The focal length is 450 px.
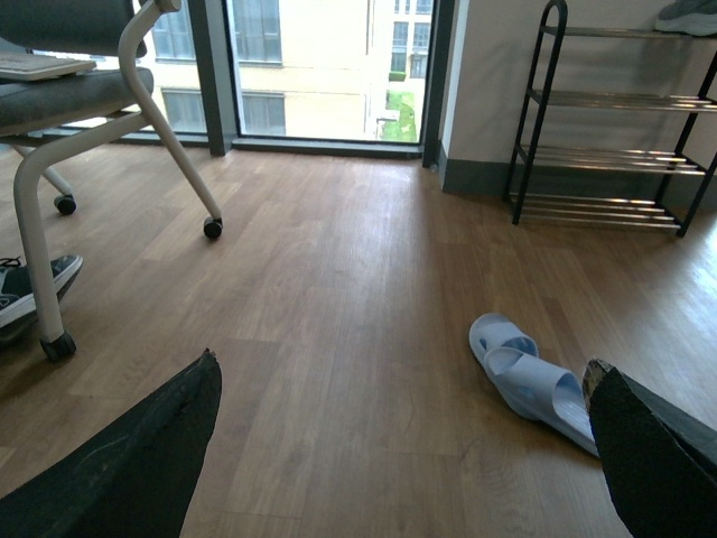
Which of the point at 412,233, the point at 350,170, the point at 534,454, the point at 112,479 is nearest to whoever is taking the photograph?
the point at 112,479

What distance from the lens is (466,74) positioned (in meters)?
1.339

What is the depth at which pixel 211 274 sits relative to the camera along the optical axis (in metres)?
1.053

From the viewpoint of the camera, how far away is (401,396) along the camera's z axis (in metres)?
0.740

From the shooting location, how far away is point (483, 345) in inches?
30.78

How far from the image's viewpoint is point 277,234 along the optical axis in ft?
4.059

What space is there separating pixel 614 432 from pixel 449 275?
0.997 metres

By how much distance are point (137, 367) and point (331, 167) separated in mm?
1162

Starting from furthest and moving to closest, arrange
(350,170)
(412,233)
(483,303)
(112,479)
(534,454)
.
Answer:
1. (350,170)
2. (412,233)
3. (483,303)
4. (534,454)
5. (112,479)

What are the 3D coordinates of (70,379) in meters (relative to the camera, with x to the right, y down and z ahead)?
(-0.491, 0.177, 0.755)

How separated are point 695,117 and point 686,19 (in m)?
0.308

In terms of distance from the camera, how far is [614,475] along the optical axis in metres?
0.086

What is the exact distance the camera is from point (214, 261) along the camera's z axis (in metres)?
1.101

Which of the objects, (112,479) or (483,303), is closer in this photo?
(112,479)

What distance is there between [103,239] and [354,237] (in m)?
0.677

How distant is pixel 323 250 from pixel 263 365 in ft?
1.446

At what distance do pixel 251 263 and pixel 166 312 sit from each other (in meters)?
0.244

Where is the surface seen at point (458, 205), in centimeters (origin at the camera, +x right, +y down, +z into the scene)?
(32.4, -22.5, 144.2)

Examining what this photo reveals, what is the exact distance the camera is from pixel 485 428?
0.691 m

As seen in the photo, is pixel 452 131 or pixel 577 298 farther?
pixel 452 131

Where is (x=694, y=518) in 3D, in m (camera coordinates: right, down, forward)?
(0.053, 0.038, 0.070)

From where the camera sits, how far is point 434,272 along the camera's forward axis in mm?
1077

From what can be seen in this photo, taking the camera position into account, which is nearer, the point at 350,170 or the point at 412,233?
the point at 412,233
